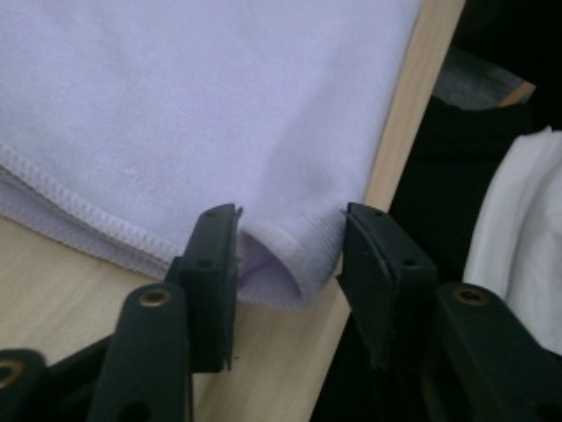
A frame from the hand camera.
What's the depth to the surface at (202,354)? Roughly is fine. 7 cm
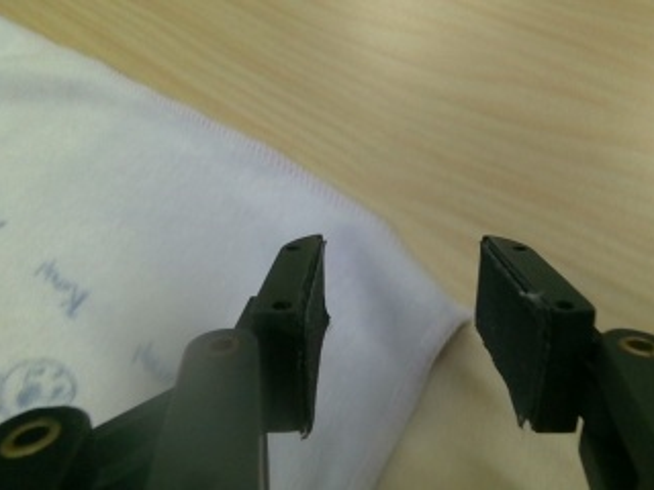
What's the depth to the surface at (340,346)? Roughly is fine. 13 cm
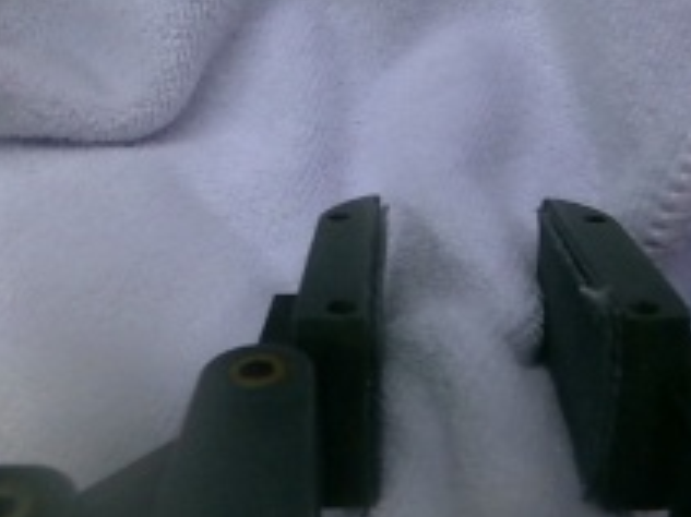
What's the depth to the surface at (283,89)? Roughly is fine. 14 cm
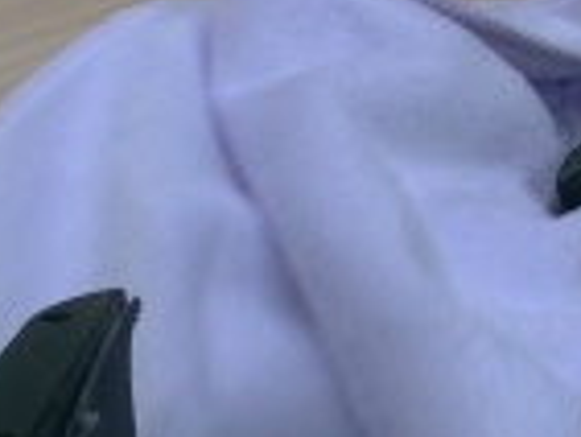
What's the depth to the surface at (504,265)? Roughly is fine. 18 cm
